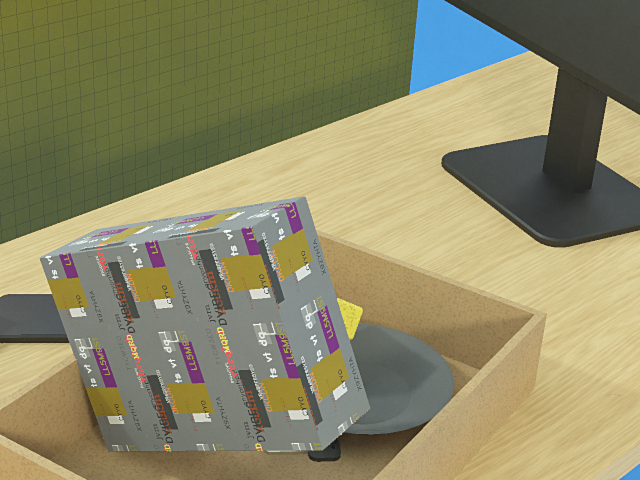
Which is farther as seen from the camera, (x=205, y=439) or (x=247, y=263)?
(x=205, y=439)

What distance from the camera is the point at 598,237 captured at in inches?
51.06

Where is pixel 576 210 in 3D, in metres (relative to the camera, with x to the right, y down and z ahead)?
(0.268, -0.031, 1.334)

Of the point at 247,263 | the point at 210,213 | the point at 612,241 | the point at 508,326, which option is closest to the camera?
the point at 247,263

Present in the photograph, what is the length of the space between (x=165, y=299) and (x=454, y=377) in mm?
307

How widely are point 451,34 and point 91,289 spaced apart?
3.06 meters

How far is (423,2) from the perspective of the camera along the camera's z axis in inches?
161.06

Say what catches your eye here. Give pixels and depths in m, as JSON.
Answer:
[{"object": "box", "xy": [209, 331], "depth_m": 0.855}]

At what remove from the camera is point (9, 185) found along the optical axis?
1554mm

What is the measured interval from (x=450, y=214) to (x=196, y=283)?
0.54 meters

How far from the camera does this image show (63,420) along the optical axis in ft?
3.12

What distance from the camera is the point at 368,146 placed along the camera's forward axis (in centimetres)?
146.7

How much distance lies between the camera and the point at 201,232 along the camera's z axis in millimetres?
833

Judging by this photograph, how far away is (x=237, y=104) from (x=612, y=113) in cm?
51.9

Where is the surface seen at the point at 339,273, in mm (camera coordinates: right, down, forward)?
(17, 30, 1128)

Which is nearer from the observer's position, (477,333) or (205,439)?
(205,439)

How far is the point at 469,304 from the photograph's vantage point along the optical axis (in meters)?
1.06

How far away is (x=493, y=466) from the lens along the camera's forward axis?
977 mm
